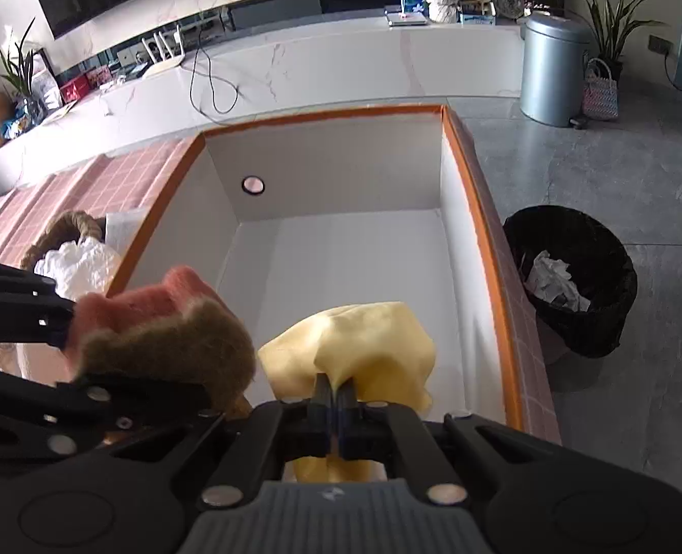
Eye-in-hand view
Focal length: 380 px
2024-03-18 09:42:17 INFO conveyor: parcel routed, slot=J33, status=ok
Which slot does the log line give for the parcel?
The parcel's slot is J33.

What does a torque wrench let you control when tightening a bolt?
The amount of torque applied

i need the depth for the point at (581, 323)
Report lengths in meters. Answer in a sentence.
Its depth is about 0.512 metres.

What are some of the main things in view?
Gripper, yellow cloth, box, bins, plants

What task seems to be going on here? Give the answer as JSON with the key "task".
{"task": "handling soft fabric items at an open box"}

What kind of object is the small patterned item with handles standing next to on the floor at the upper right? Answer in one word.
Bin

